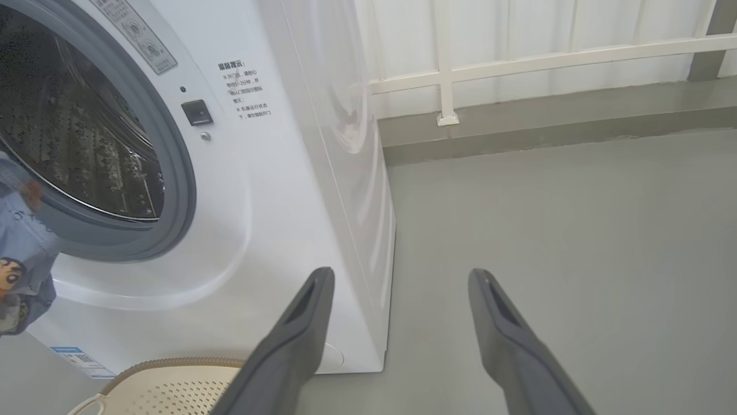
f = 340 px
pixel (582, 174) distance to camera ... 32.3 inches
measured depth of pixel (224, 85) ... 11.2 inches
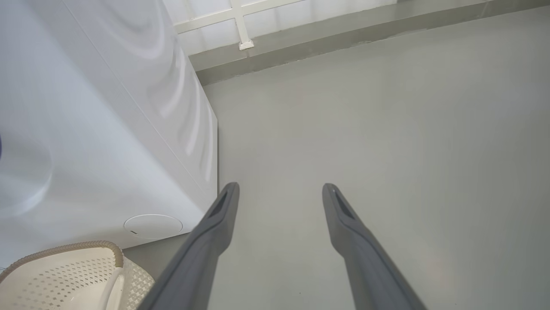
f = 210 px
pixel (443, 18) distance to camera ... 33.5 inches
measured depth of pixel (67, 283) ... 16.5 inches
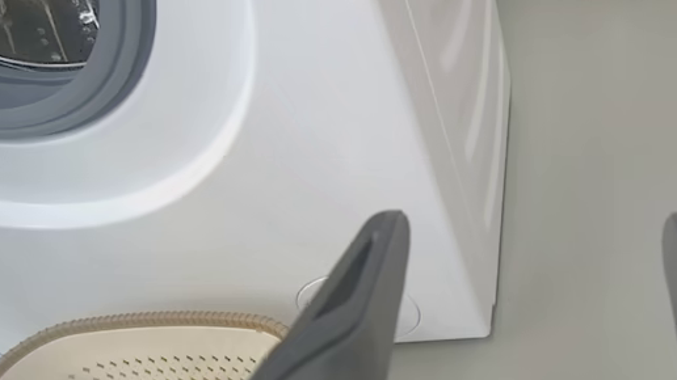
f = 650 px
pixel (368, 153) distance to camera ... 17.3 inches
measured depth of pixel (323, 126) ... 17.0 inches
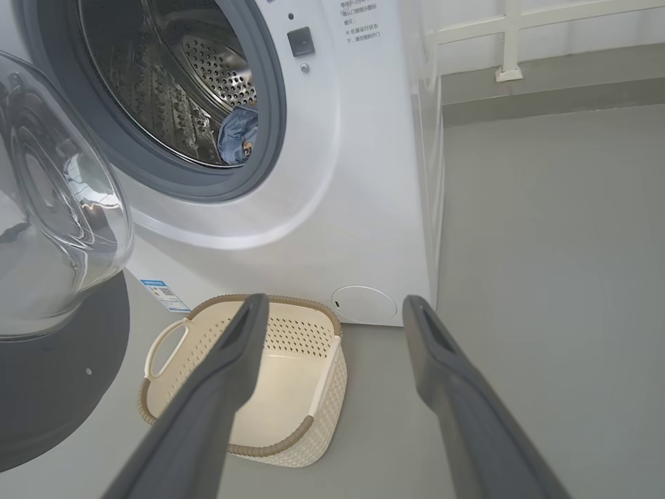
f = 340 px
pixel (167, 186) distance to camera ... 19.2 inches
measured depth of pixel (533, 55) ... 38.0 inches
